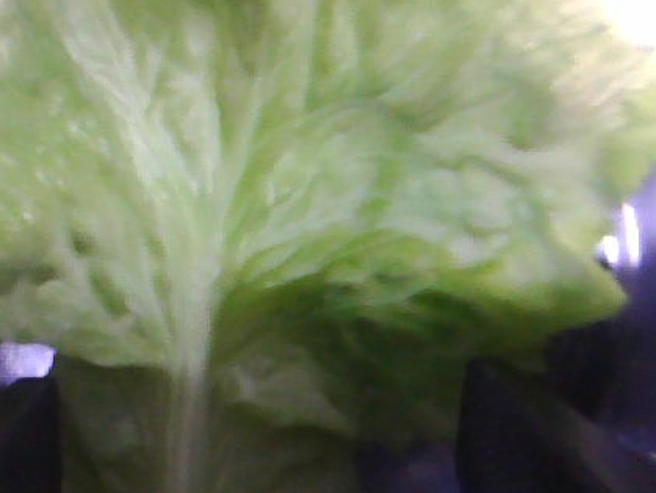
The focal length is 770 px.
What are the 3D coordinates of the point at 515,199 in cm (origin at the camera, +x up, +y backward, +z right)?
(0.7, -11.0, 2.6)

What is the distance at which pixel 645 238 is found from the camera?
0.435 feet

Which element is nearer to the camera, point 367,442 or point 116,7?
point 116,7

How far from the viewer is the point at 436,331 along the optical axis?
4.49 inches

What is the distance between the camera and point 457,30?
10.2 cm

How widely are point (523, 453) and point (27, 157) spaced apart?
2.92 inches

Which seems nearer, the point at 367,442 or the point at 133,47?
the point at 133,47

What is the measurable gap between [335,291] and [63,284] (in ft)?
0.127

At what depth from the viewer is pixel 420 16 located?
0.331 feet

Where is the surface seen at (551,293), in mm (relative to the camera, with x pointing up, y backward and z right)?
(-7, -116, 32)

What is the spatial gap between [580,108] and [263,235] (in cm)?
4.5

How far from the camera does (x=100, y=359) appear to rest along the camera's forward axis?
11.0 cm

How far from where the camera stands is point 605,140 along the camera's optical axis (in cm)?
10.5

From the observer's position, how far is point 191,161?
0.103 m

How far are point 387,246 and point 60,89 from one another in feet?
0.170

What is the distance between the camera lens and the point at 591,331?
135mm

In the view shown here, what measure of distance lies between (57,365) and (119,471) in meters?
0.019

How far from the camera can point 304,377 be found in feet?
0.380

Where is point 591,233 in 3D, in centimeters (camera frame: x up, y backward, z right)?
(0.2, -11.7, 3.8)
